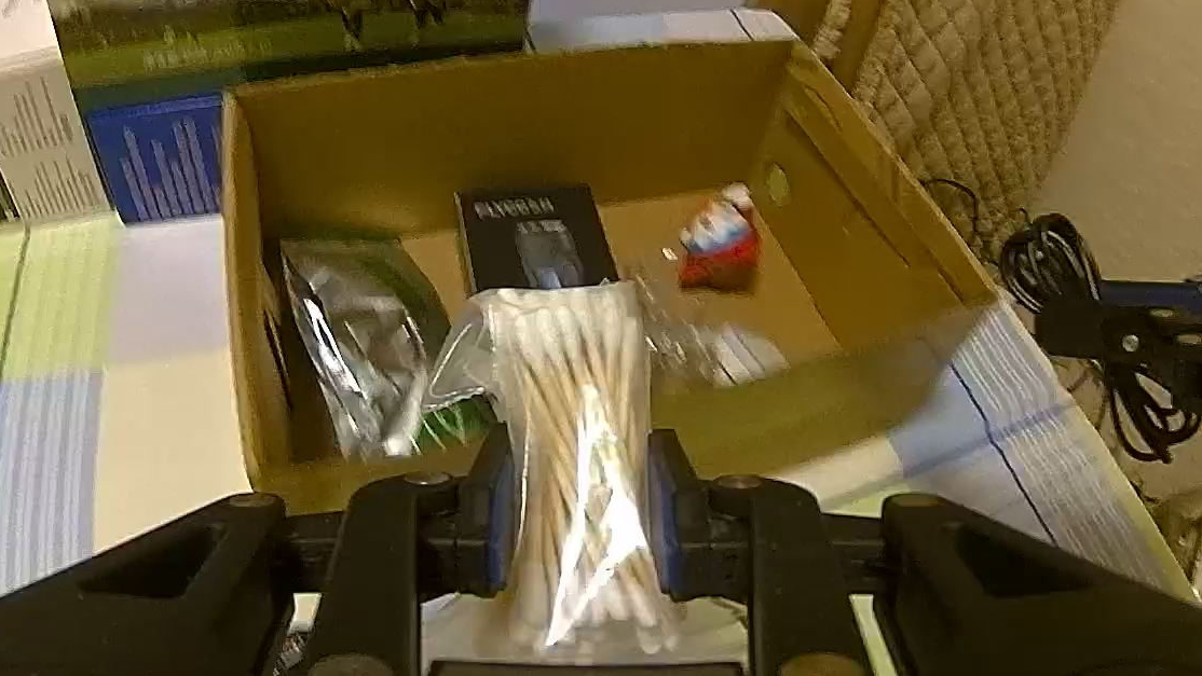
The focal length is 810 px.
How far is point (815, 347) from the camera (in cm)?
48.1
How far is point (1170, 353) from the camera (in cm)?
18.3
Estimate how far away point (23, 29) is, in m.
0.375
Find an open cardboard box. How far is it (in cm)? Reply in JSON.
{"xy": [870, 171], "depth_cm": 42.6}
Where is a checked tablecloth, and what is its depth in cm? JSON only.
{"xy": [7, 387], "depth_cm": 37.0}
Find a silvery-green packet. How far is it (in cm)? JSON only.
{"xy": [357, 344], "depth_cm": 39.3}
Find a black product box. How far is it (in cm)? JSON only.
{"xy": [535, 242], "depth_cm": 44.4}
